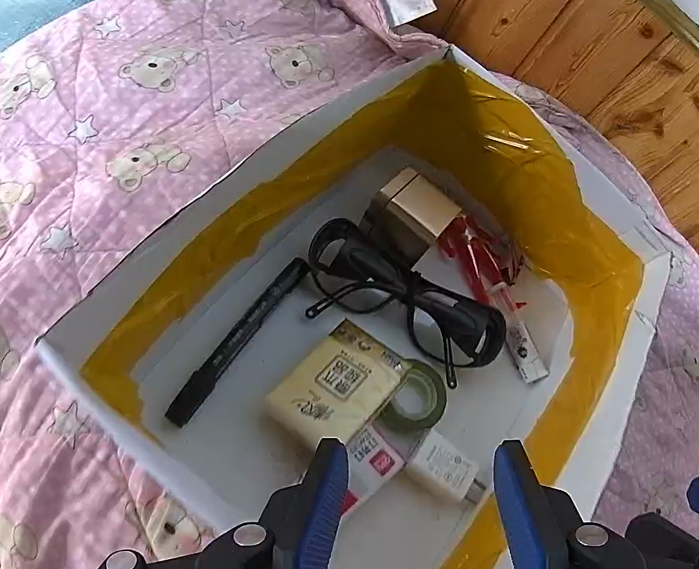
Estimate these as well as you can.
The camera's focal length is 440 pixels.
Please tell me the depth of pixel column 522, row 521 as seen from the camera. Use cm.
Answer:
roughly 7.7 centimetres
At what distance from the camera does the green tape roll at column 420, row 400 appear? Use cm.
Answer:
roughly 28.2 centimetres
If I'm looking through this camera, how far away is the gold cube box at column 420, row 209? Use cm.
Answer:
roughly 29.8 centimetres
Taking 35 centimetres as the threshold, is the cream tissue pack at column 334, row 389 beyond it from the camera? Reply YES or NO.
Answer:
NO
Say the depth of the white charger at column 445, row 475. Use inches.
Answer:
roughly 9.8 inches
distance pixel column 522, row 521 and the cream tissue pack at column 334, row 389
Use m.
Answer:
roughly 0.173 metres
